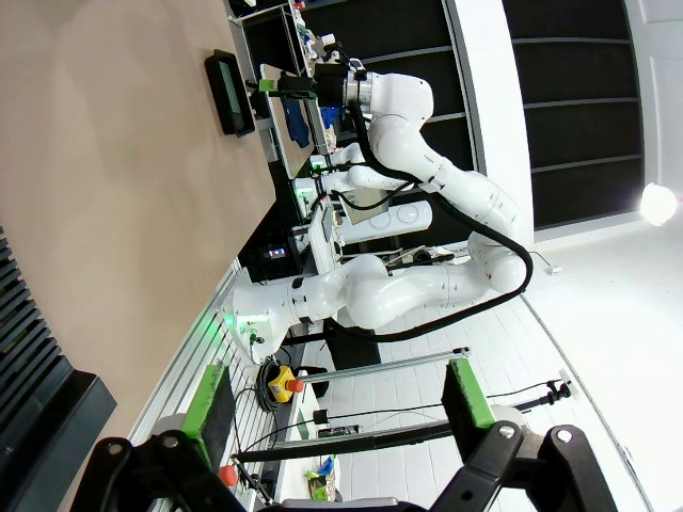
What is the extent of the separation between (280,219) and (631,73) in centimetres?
555.3

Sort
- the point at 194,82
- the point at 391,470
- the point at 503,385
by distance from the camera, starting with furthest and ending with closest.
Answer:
the point at 503,385 → the point at 391,470 → the point at 194,82

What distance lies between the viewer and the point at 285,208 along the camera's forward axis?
1.883 m

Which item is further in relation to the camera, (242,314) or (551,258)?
(551,258)

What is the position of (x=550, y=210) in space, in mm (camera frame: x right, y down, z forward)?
(2947, -721, 4865)

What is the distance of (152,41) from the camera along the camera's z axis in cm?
45.2

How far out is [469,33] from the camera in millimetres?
3833

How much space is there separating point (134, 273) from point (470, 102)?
4.775 m

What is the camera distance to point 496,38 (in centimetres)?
384.3

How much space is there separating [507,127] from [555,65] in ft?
3.929

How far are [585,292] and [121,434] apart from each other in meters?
4.415

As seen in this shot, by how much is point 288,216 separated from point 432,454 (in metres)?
1.886

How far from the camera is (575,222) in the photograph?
4.881m

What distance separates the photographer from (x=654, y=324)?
2.800 m

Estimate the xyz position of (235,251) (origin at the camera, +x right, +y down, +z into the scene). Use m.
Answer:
(-0.187, -0.019, 0.669)

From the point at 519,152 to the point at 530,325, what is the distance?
2249 mm

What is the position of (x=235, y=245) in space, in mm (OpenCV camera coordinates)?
(-189, -29, 675)

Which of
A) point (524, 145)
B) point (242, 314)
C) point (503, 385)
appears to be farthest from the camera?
point (524, 145)

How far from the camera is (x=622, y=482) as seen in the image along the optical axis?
1.692m

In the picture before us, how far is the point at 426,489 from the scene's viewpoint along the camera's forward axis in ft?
7.093

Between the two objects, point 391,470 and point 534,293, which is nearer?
point 391,470

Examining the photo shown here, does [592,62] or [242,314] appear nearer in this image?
[242,314]

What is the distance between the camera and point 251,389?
914 mm
